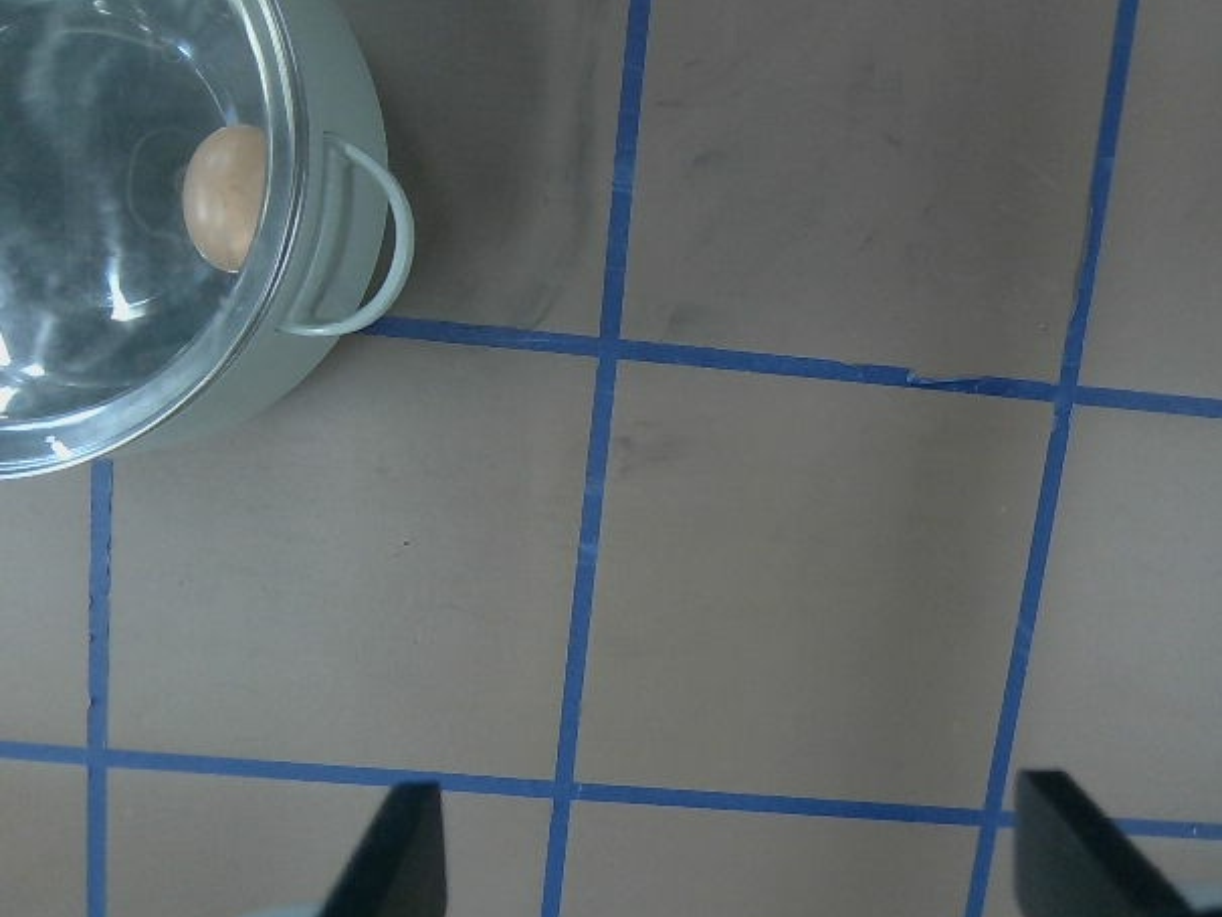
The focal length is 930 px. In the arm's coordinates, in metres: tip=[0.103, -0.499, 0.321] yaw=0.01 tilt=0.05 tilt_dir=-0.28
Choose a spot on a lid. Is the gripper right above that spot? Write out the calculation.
Lid: at (128, 61)
Going straight down, the gripper lands at: (647, 497)
Offset right in the image: about -0.222 m
Offset up in the image: about 0.201 m
Image right, in the arm's axes = (cos(yaw), sin(yaw)) = (cos(0.01), sin(0.01)) = (1.000, 0.010)
Image up, in the arm's axes = (-sin(yaw), cos(yaw)) = (-0.010, 1.000)
Move = offset right * image right + offset up * image up = -0.222 * (1.000, 0.010) + 0.201 * (-0.010, 1.000) = (-0.224, 0.199) m
New position = tip + move = (0.103, -0.499) + (-0.224, 0.199) = (-0.121, -0.300) m
Length of the move = sqrt((-0.224)^2 + 0.199^2) = 0.300 m
Lined up (within 0.02 m)? 0.300 >= 0.02, so no
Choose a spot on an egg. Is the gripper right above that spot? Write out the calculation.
Egg: at (227, 168)
Going straight down, the gripper lands at: (647, 497)
Offset right in the image: about -0.171 m
Offset up in the image: about 0.150 m
Image right, in the arm's axes = (cos(yaw), sin(yaw)) = (cos(0.01), sin(0.01)) = (1.000, 0.010)
Image up, in the arm's axes = (-sin(yaw), cos(yaw)) = (-0.010, 1.000)
Move = offset right * image right + offset up * image up = -0.171 * (1.000, 0.010) + 0.150 * (-0.010, 1.000) = (-0.173, 0.148) m
New position = tip + move = (0.103, -0.499) + (-0.173, 0.148) = (-0.070, -0.351) m
Length of the move = sqrt((-0.173)^2 + 0.148^2) = 0.228 m
Lined up (within 0.02 m)? 0.228 >= 0.02, so no
